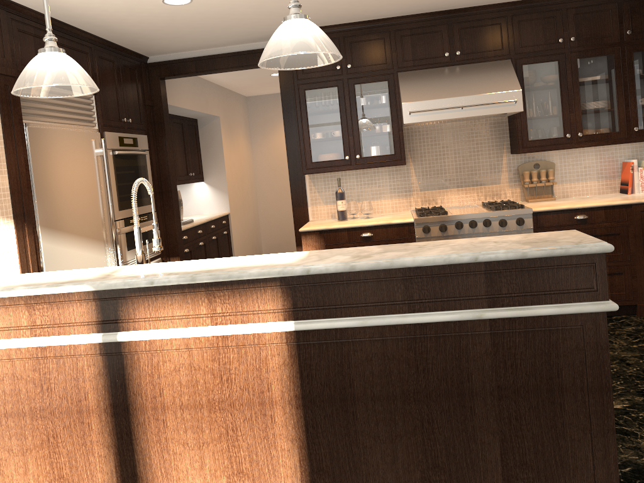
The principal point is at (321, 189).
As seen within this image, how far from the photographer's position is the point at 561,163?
489 cm

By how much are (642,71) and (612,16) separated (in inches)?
20.0

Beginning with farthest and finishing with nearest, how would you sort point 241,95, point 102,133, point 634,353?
point 241,95 > point 102,133 > point 634,353

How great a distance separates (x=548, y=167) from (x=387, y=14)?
1.92 m

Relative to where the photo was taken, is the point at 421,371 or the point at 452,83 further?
the point at 452,83

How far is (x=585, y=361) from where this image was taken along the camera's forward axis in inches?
68.9

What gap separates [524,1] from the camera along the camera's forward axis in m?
4.56

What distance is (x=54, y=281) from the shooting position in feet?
6.61

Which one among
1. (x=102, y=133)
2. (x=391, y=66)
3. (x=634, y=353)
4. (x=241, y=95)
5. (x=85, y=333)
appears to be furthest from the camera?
(x=241, y=95)

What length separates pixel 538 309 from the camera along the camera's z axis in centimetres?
174

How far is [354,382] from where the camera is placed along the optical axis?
1.85m

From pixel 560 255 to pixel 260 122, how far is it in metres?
7.37

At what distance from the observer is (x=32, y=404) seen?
6.56 feet

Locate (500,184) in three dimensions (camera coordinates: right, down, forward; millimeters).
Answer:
(1593, -40, 4961)

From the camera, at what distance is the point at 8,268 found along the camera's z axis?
3152mm

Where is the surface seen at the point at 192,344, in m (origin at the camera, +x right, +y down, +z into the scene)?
(-0.44, 0.53, 1.90)

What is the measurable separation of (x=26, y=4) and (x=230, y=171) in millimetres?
4208

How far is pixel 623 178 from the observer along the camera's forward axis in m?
4.75

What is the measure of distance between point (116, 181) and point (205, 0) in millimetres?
1652

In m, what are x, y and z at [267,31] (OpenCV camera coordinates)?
(-0.47, -1.35, 4.76)

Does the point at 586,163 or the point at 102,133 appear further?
the point at 586,163

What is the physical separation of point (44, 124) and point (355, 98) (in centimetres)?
242

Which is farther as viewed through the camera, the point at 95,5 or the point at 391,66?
the point at 391,66
